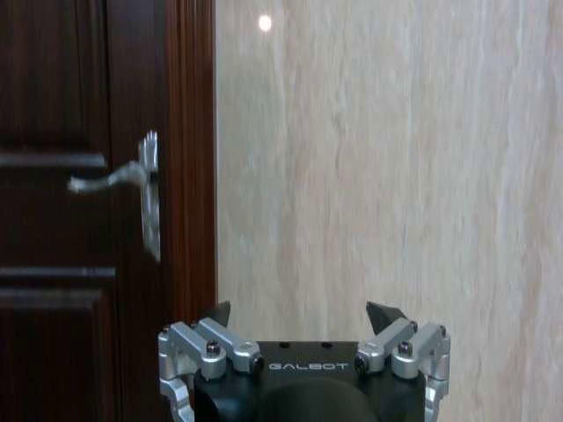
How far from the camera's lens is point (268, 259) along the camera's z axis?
37.6 centimetres

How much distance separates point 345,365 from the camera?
12.6 centimetres

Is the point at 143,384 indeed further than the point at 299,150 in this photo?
Yes

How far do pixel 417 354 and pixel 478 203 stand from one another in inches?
12.83

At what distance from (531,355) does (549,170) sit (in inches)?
7.68

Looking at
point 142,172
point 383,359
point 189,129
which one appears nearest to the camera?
point 383,359

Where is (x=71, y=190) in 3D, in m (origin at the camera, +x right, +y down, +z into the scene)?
(-0.344, -0.030, 0.456)

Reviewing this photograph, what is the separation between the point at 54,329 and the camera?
0.48 meters

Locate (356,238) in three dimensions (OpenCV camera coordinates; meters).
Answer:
(0.097, 0.024, 0.376)

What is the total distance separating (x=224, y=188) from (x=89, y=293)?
300mm

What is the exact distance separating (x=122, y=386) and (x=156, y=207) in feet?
0.82

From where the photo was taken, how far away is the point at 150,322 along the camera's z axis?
0.48 meters

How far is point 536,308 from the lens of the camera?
1.289 ft

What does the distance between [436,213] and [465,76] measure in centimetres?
13.6

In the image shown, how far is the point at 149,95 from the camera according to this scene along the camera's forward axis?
0.45 metres

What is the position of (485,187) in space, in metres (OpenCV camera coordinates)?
(0.269, -0.027, 0.375)

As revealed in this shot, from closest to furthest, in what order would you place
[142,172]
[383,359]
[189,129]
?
[383,359]
[189,129]
[142,172]

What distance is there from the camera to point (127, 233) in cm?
46.5

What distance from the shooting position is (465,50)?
358 millimetres

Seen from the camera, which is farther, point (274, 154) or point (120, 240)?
point (120, 240)

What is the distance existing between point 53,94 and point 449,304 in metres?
0.64

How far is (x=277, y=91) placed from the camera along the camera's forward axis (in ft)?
1.17

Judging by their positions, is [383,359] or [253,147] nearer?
[383,359]
